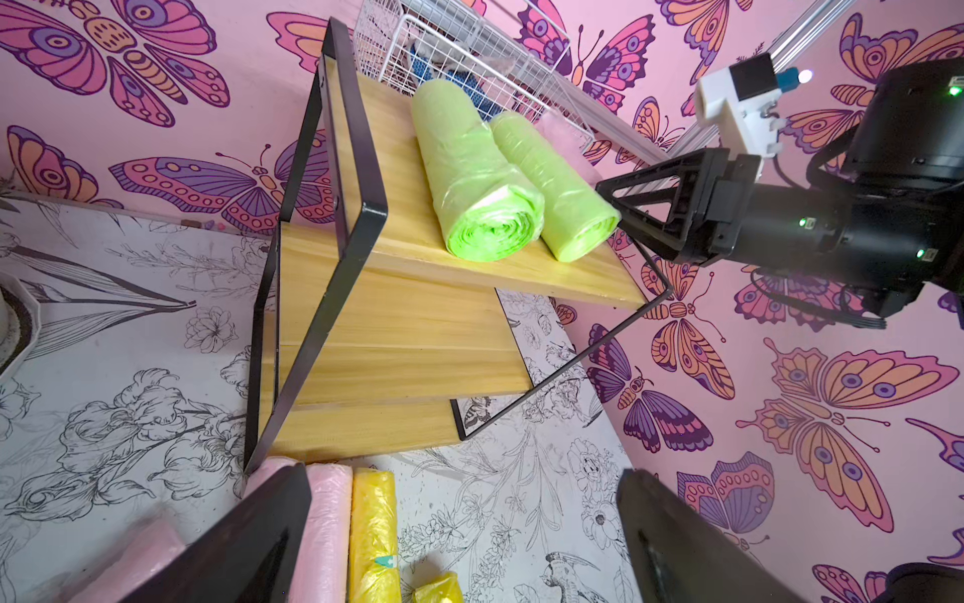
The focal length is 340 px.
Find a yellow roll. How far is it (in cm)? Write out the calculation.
Position in the image: (373, 543)
Opposite edges: (350, 535), (396, 535)
Size in the image = 396 − 350 = 46 px
True size ≈ 4.9 cm
Depth = focal length × true size ÷ size in the image = 340 × 4.9 ÷ 46 = 36.2 cm
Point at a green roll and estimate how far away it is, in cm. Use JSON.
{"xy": [487, 202], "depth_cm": 18.0}
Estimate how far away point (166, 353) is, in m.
0.395
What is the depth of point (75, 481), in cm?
30.2
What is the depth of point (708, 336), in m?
0.674
